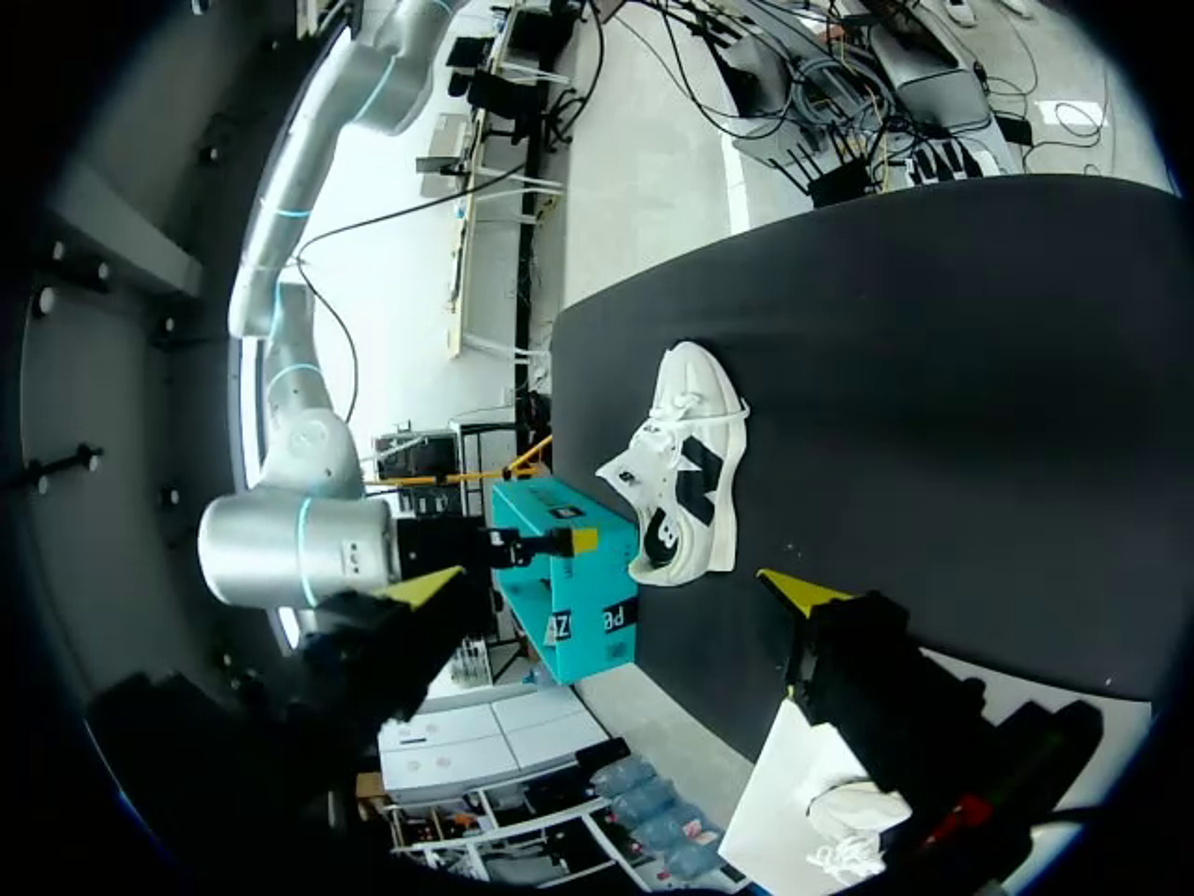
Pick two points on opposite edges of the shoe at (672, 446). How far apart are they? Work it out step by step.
True size ≈ 28.1 cm
Endpoints: (660, 585), (682, 342)
Size in the image = √((682 - 660)² + (585 - 342)²) = 244 px
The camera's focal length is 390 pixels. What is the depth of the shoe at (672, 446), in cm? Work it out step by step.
Depth = focal length · true size / size in the image = 390 · 28.1 / 244 = 44.9 cm
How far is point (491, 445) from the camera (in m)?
3.349
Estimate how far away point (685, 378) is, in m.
0.428
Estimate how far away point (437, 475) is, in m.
2.644
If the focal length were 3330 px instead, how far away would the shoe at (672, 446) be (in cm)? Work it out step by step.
Depth = focal length · true size / size in the image = 3330 · 28.1 / 244 = 383.5 cm
